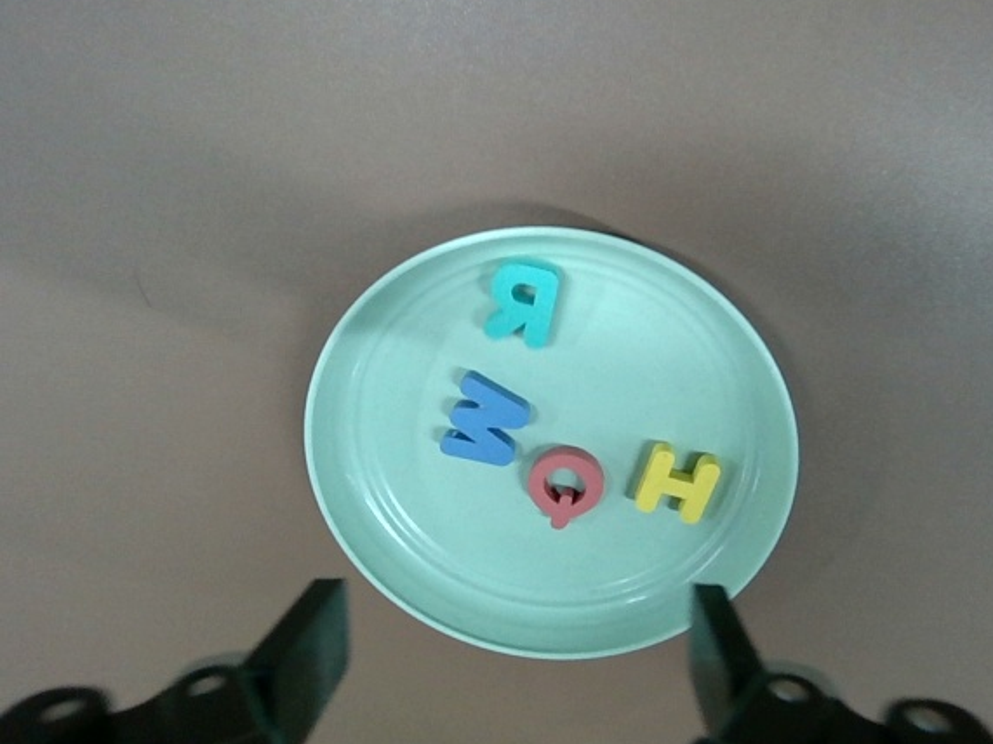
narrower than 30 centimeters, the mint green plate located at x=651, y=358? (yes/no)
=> yes
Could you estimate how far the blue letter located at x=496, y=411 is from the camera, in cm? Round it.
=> 28 centimeters or so.
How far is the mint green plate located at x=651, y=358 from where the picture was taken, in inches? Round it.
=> It's 11 inches away.
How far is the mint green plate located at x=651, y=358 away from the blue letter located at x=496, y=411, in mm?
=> About 68 millimeters.
